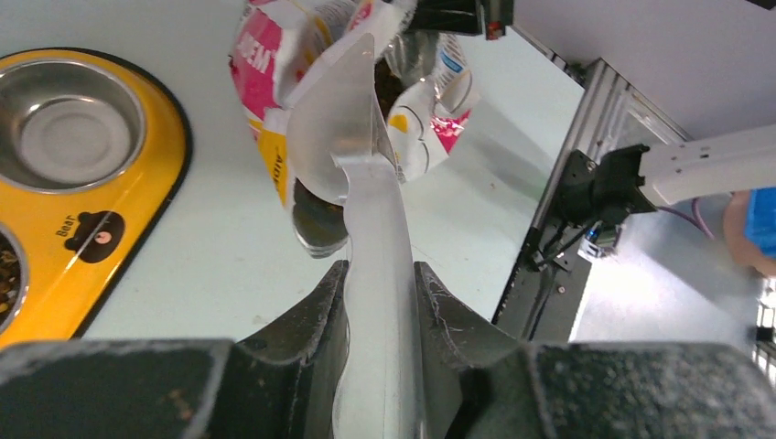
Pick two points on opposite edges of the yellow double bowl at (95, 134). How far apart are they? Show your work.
Real span ≈ 26.3 cm
Edges: (95, 52), (95, 311)
Apparent span = 311 - 52 = 259 px
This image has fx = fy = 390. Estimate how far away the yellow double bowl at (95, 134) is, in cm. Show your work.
Depth = focal length · real span / apparent span = 390 · 26.3 / 259 = 39.6 cm
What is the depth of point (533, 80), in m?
0.665
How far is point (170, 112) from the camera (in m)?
0.438
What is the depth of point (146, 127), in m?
0.398
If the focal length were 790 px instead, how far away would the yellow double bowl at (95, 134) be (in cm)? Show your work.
Depth = focal length · real span / apparent span = 790 · 26.3 / 259 = 80.2 cm
